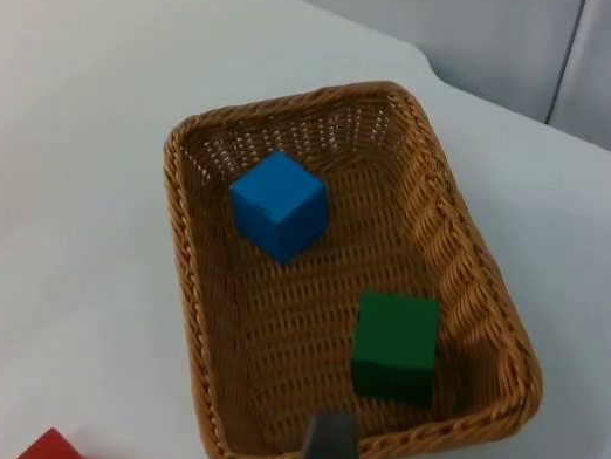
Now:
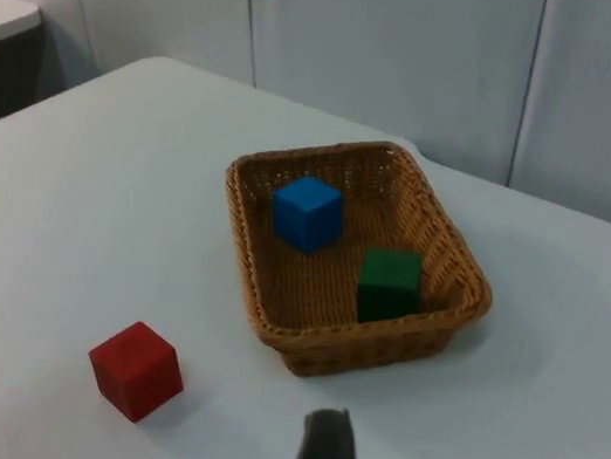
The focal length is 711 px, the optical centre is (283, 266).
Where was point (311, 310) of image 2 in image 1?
[290, 365]
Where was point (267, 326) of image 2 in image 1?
[225, 452]
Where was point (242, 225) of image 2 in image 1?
[188, 252]
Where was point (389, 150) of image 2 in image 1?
[389, 95]
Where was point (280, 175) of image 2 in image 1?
[240, 139]
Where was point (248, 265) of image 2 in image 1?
[197, 329]
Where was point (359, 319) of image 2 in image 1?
[356, 391]
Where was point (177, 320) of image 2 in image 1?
[113, 380]
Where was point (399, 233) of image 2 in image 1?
[406, 224]
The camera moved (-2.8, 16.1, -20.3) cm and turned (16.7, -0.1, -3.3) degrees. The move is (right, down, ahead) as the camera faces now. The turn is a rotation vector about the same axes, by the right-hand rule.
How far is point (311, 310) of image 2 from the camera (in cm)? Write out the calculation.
Same point in image 1: (290, 365)
Lens distortion: small
With the camera's turn undone = (290, 365) rotated by (-16.7, 0.1, 3.3) degrees = (279, 592)
Parallax in y = 592 - 310 = 282 px
Pixels from centre = 592 - 266 = 326 px
Depth = (focal length * move down - pixels from centre * move ahead) / parallax = (711 * 16.1 - 326 * (-20.3)) / 282 = (11447.1 - (-6617.8)) / 282 = 18064.9 / 282 = 64.1 cm
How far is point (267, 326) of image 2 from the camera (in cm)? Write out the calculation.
Same point in image 1: (225, 452)
Lens distortion: small
With the camera's turn undone = (225, 452) rotated by (-16.7, 0.1, 3.3) degrees = (200, 695)
Parallax in y = 695 - 326 = 369 px
Pixels from centre = 695 - 266 = 429 px
Depth = (focal length * move down - pixels from centre * move ahead) / parallax = (711 * 16.1 - 429 * (-20.3)) / 369 = (11447.1 - (-8708.7)) / 369 = 20155.8 / 369 = 54.6 cm
